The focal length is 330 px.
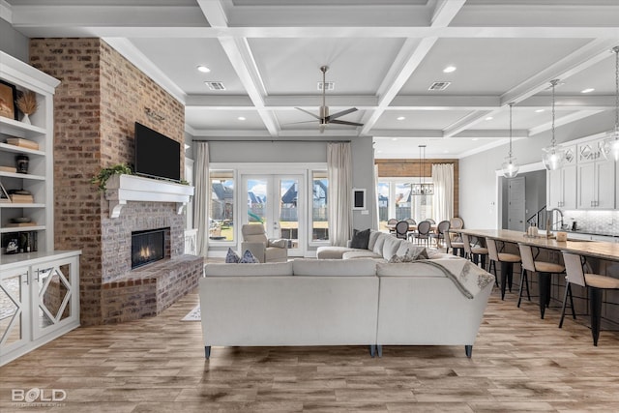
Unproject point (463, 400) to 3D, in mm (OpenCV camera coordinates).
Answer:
(1055, 1329, 2256)

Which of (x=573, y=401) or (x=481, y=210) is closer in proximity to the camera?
(x=573, y=401)

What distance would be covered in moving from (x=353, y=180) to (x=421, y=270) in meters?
5.45

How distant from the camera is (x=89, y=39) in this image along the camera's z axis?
3.56m

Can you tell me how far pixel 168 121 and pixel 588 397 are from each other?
578cm

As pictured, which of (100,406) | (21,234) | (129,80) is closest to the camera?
(100,406)

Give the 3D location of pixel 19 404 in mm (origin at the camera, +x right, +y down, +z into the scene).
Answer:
(-1933, 1323, 2201)

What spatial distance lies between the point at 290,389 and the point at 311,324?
1.85 feet

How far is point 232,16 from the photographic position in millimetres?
3168

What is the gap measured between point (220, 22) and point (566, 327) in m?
4.76

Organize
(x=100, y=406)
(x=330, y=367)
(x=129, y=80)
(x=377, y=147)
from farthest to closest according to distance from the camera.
(x=377, y=147)
(x=129, y=80)
(x=330, y=367)
(x=100, y=406)

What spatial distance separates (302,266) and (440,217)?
9.96 meters

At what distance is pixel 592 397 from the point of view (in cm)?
230

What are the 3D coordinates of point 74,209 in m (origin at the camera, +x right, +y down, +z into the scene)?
(-2.56, 0.03, 3.60)

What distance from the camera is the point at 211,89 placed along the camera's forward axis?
5395 millimetres

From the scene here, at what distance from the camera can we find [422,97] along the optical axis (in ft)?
18.5

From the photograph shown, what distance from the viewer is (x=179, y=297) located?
4.64 m

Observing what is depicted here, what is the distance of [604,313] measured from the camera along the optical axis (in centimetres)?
367

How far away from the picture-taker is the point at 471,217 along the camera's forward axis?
426 inches

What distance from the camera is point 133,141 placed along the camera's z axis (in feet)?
14.1

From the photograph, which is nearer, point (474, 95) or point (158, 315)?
point (158, 315)

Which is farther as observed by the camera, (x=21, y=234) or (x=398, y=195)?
(x=398, y=195)

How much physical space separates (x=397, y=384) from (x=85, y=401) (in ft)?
7.14
